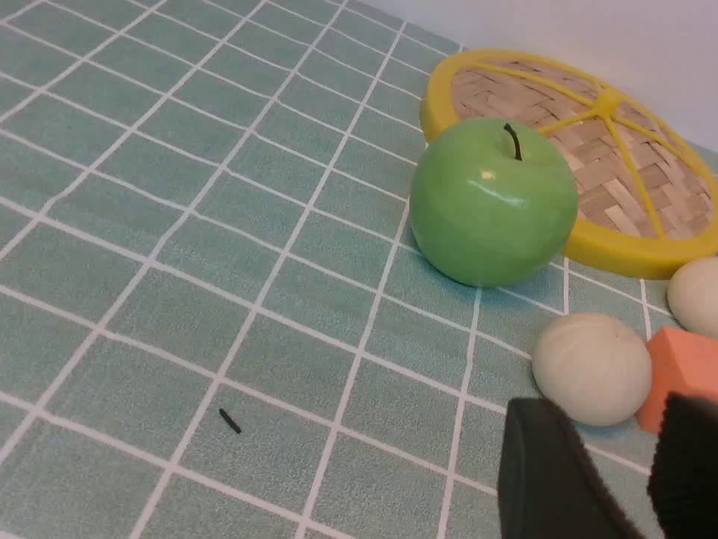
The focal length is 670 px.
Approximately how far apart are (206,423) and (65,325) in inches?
2.53

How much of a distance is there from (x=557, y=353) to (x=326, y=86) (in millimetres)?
235

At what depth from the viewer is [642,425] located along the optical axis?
31.5 centimetres

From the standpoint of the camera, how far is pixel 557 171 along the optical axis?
31.4cm

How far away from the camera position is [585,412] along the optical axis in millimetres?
295

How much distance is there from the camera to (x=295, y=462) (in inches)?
9.53

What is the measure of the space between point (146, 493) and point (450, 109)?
11.86 inches

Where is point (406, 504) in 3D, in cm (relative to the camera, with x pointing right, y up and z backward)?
(1.7, -8.6, -24.6)

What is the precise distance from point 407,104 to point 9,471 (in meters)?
0.33

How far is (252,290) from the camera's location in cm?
29.2

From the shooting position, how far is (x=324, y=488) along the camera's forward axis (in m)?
0.24

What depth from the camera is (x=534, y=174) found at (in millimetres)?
305

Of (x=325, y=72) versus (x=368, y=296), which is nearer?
(x=368, y=296)

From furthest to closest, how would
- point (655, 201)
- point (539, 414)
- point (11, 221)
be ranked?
1. point (655, 201)
2. point (11, 221)
3. point (539, 414)

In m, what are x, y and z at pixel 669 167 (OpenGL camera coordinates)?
(0.203, 0.067, -0.449)

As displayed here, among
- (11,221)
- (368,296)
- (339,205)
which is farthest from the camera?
(339,205)

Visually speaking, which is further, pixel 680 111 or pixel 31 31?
pixel 680 111

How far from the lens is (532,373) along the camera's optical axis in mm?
316

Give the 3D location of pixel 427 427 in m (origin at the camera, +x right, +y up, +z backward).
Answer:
(0.028, -0.064, -0.273)

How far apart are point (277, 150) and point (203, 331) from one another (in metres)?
0.14

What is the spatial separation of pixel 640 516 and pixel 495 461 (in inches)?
2.56

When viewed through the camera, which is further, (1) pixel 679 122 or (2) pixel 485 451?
(1) pixel 679 122

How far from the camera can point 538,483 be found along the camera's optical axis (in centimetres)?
8.5
